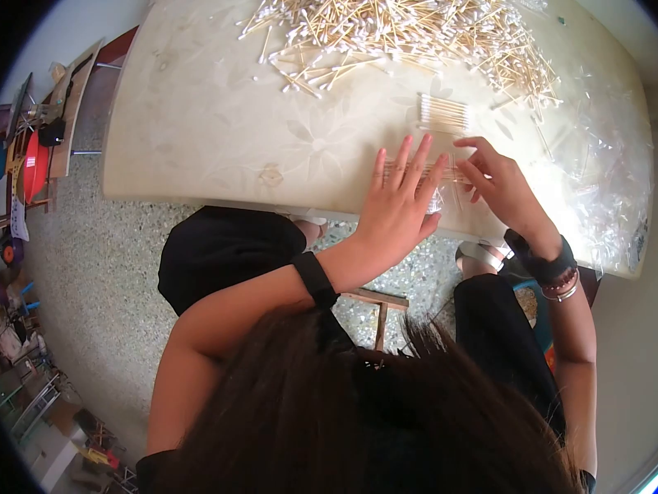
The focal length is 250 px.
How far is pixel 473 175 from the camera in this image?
0.243 m

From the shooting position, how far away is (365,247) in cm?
24.7

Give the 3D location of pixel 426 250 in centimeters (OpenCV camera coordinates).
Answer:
(29.1, 0.9, 72.0)

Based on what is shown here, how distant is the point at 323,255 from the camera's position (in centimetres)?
24.2

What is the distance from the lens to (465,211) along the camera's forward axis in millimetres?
293

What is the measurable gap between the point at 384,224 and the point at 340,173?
93mm

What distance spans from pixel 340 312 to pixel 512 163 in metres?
0.672

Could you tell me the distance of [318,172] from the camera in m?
0.306

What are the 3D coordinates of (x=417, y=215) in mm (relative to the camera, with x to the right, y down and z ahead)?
(98, -35, 267)

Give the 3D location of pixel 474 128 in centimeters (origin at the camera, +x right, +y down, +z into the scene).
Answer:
(18.7, -15.9, 26.7)

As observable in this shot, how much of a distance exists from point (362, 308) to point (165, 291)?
631 millimetres

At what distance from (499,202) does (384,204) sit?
128 millimetres

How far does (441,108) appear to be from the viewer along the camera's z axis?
26.8cm

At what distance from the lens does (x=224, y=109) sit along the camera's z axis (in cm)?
29.8

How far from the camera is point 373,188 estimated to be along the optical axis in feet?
0.915

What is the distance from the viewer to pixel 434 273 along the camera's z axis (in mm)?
729
